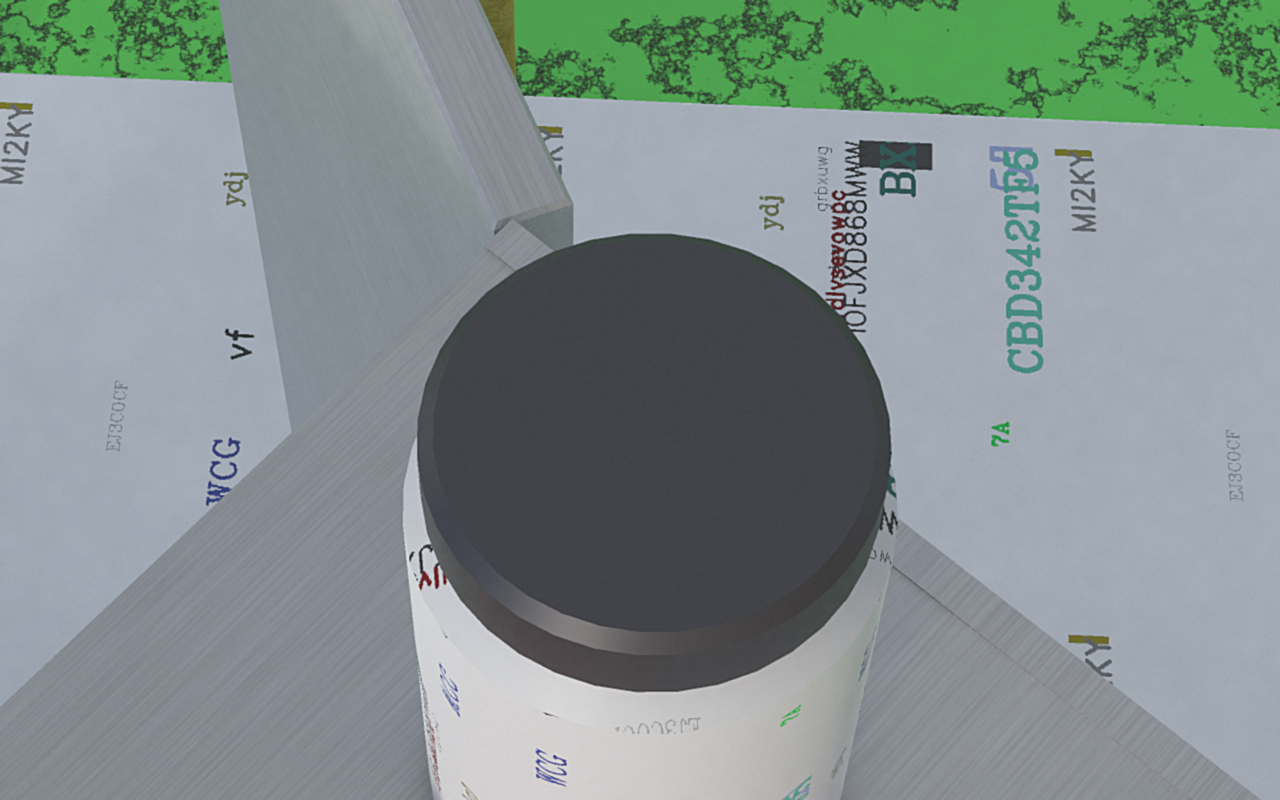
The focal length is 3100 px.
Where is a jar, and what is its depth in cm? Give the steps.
Location: (647, 531)
Endpoints: (403, 516), (897, 516)
Size in the image = 897 - 403 = 494 px
Physical size ≈ 6.1 cm
Depth = focal length * physical size / size in the image = 3100 * 6.1 / 494 = 38.3 cm
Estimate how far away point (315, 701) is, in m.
0.47
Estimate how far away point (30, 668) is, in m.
1.13
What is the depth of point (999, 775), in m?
0.46
